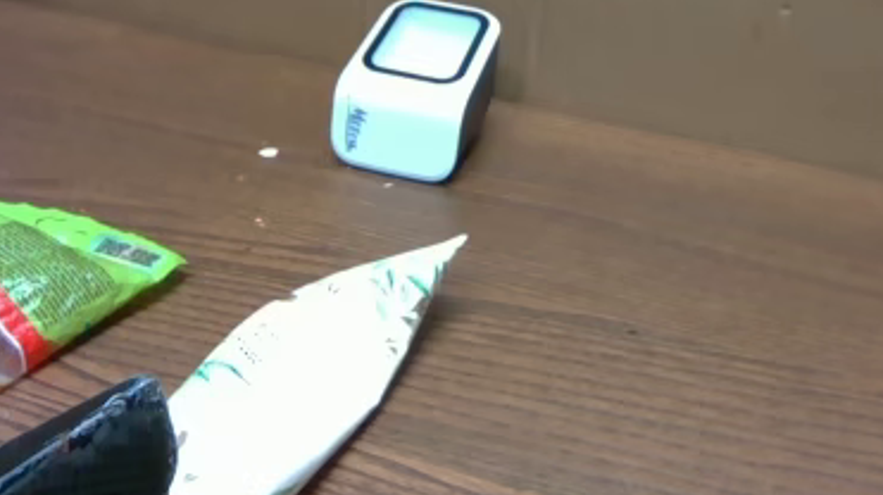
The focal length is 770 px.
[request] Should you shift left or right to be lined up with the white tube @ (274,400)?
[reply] Left
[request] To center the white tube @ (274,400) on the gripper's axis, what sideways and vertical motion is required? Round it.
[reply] 4 in to the left, 5 in down
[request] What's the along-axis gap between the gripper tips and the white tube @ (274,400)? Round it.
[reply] 6 in
